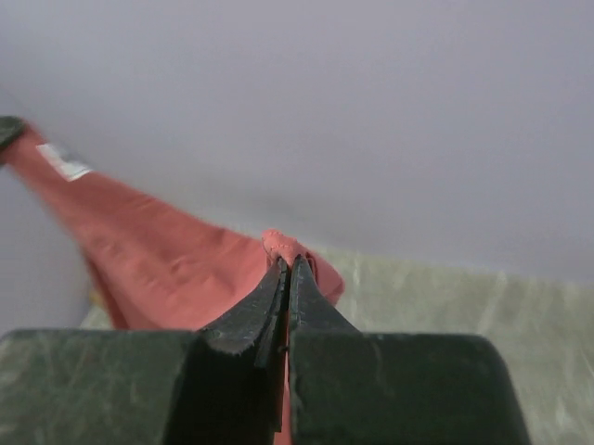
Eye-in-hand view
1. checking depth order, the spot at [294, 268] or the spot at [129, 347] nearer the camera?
spot at [129, 347]
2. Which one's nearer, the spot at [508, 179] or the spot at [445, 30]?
spot at [445, 30]
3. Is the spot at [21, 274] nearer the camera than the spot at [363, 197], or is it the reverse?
spot at [363, 197]
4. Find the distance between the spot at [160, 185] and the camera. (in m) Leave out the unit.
0.747
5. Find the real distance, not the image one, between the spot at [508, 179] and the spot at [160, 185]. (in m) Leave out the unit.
0.625
